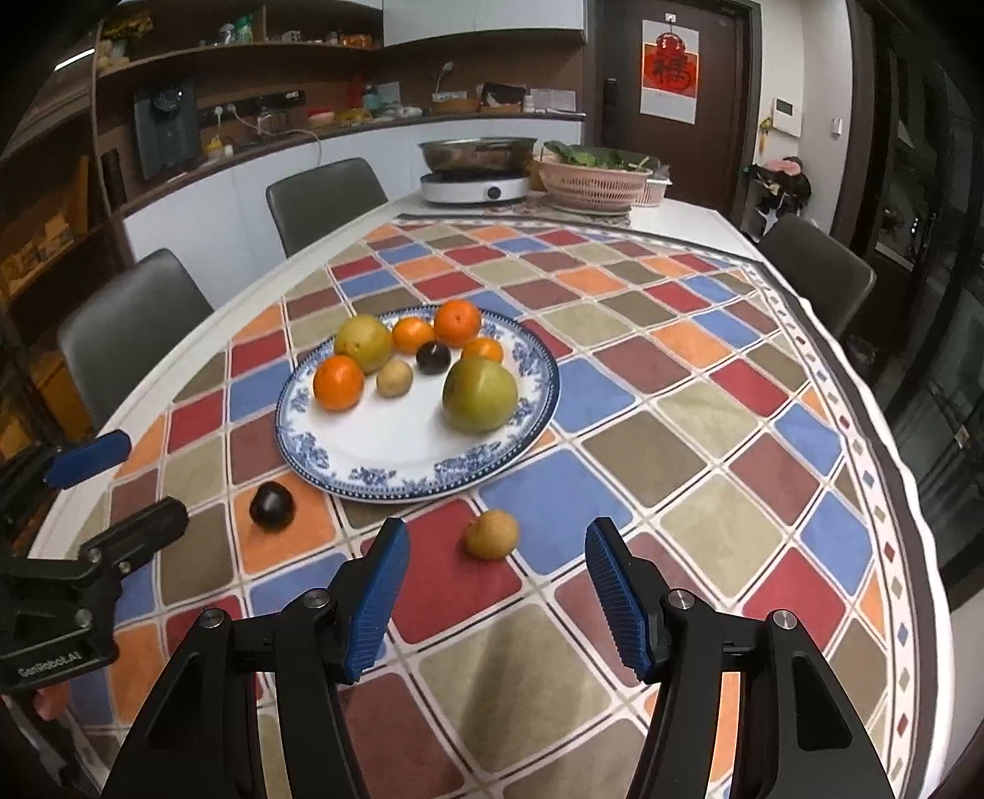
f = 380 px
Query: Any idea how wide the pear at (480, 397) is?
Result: 1.8 inches.
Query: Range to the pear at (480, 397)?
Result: 8.8 inches.
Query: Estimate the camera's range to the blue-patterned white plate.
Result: 9.4 inches.
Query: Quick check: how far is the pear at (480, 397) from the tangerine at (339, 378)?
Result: 4.1 inches.
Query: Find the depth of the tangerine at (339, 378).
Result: 9.8 inches.
